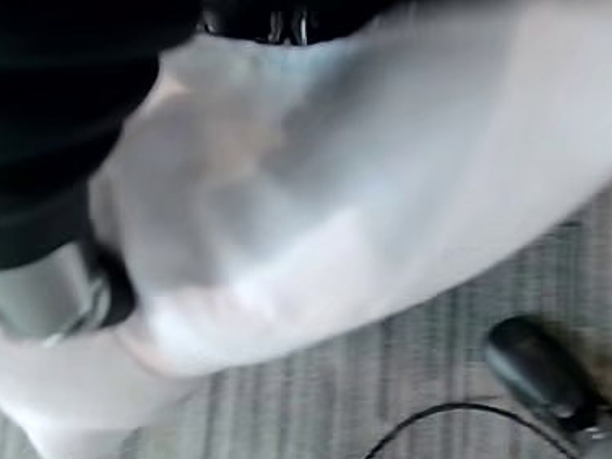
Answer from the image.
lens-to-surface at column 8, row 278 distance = 0.09m.
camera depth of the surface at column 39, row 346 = 0.14m.
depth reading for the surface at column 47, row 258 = 0.09m.
